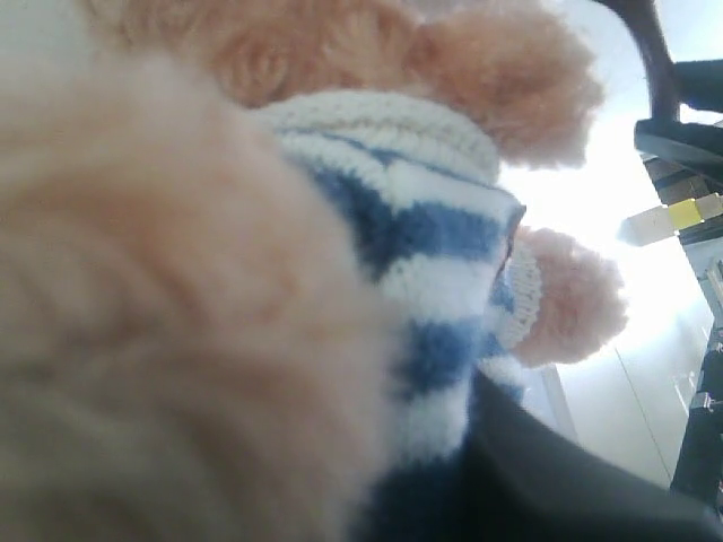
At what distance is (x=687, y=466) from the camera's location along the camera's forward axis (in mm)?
869

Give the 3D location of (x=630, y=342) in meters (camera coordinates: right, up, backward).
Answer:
(0.432, -0.155, -0.894)

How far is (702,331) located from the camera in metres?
1.433

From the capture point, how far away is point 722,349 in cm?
141.0

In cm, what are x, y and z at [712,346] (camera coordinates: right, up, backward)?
(90.4, -25.7, -144.0)

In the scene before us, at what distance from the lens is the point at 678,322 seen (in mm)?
1251

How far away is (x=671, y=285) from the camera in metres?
1.350

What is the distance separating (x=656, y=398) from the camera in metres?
0.881

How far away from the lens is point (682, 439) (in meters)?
0.898

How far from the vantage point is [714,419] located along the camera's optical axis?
104.4cm

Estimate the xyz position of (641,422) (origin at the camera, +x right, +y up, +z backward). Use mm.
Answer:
(386, -243, -771)

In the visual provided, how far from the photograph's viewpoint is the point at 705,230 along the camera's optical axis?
2.694 metres

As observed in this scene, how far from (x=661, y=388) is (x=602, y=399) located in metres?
0.300
